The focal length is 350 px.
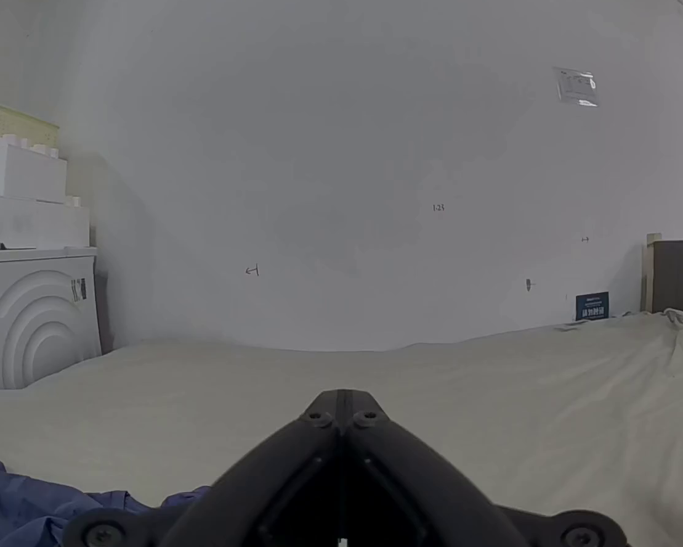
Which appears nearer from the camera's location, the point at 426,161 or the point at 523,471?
the point at 523,471

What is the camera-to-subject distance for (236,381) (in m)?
0.822

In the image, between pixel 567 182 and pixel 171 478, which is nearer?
pixel 171 478

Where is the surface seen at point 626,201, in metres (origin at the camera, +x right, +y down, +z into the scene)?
(1.197, -0.273, 1.128)

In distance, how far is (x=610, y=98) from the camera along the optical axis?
42.95 inches

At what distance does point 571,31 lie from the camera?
106.7 cm

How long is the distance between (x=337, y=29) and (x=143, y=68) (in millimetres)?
816

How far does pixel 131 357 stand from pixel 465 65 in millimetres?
1530

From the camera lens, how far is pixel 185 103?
1.135 metres

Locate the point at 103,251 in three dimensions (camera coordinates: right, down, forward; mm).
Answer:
(-956, -66, 1194)

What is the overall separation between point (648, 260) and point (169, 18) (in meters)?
2.275

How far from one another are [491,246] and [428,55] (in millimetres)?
745

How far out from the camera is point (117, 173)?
3.828 ft

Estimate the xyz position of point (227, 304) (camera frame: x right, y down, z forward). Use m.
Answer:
(-0.400, 0.115, 1.190)

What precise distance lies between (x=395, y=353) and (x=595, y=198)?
99.9 cm

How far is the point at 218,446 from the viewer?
518 millimetres

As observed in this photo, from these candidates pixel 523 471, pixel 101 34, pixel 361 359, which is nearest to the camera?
pixel 523 471

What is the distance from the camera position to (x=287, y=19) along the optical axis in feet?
3.592

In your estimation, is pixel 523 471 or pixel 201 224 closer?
pixel 523 471

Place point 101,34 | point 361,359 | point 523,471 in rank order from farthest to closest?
point 101,34, point 361,359, point 523,471

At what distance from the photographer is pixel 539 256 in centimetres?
115.4

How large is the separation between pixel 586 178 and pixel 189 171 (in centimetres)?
152.7

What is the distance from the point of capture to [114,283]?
3.945 feet
